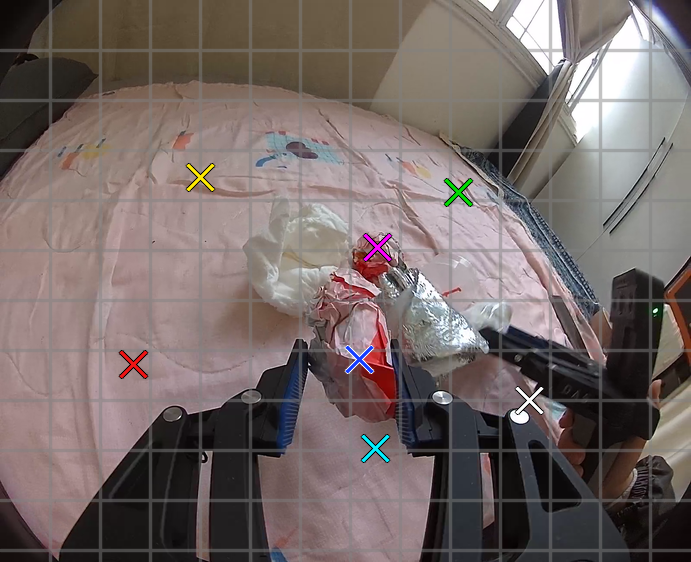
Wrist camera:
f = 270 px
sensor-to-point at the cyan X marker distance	0.147 meters
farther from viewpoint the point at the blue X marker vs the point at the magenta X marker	the point at the magenta X marker
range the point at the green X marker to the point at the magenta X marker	0.419 meters
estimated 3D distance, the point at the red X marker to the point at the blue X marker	0.140 meters
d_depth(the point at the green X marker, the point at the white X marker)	0.327 meters
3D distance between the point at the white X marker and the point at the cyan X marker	0.178 meters
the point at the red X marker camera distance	0.120 meters
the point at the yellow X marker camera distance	0.244 meters
